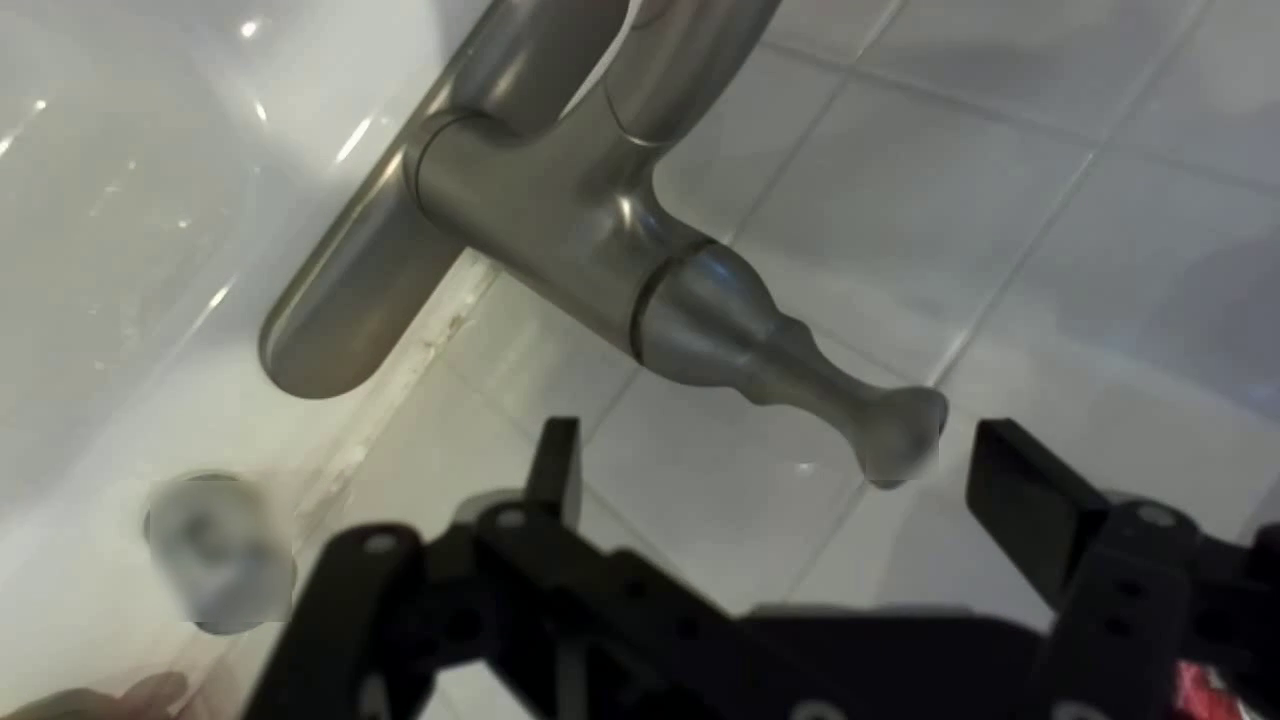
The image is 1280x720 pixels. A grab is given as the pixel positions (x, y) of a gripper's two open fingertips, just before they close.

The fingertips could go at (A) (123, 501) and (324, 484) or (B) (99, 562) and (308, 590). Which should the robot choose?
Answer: B

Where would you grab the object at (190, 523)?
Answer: [[134, 579], [312, 527]]

